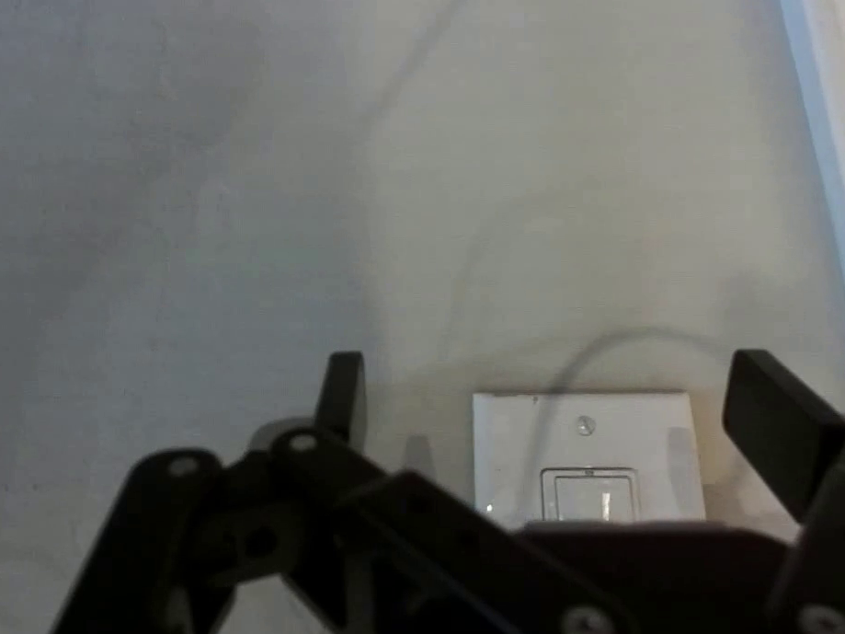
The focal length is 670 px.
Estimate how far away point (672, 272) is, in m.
0.27
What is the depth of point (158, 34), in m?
0.31
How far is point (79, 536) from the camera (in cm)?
24.4
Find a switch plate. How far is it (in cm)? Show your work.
Location: (584, 450)
Endpoints: (474, 459), (697, 453)
Size in the image = √((697 − 474)² + (459 − 453)²) = 223 px
True size ≈ 8.0 cm
Depth = focal length × true size ÷ size in the image = 670 × 8.0 ÷ 223 = 24.0 cm
